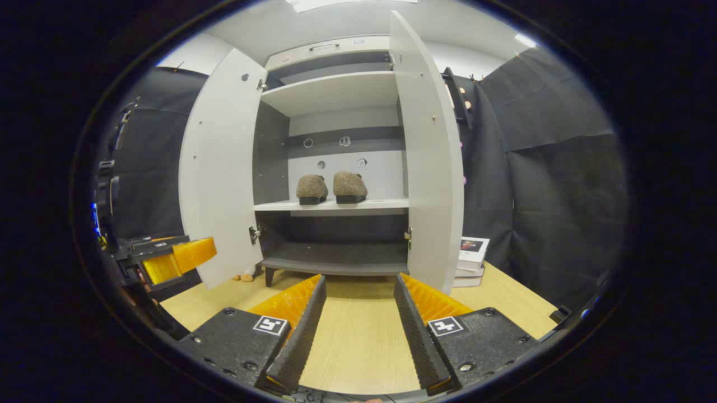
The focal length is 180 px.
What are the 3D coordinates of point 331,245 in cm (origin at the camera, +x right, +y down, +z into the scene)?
(-10.7, 17.3, 66.0)

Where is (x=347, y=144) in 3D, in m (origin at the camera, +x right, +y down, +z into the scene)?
(-0.049, -0.286, 0.692)

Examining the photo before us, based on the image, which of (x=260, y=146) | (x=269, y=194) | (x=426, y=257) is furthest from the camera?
(x=269, y=194)

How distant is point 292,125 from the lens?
70.9 cm

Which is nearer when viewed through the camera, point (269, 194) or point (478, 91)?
point (269, 194)

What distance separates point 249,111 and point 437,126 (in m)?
0.549

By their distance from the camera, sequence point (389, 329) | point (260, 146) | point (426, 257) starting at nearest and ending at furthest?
1. point (426, 257)
2. point (389, 329)
3. point (260, 146)

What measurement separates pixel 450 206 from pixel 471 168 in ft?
2.984

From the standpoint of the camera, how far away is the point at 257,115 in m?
0.470

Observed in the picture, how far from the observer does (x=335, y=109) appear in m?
0.670

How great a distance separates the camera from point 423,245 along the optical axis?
0.302m

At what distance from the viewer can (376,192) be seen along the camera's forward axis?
2.313 ft

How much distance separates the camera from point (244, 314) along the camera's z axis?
0.065 meters

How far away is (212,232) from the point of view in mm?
319

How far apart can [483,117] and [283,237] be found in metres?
1.360

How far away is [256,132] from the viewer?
481mm

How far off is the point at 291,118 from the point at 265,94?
259 mm

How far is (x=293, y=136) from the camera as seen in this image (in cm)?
71.5

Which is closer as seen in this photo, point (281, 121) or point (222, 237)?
point (222, 237)

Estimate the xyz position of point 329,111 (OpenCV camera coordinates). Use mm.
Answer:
(-134, -474, 680)

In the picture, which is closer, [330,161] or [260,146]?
[260,146]

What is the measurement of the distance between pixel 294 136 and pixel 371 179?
1.364 feet

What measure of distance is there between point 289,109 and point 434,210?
72.2 centimetres
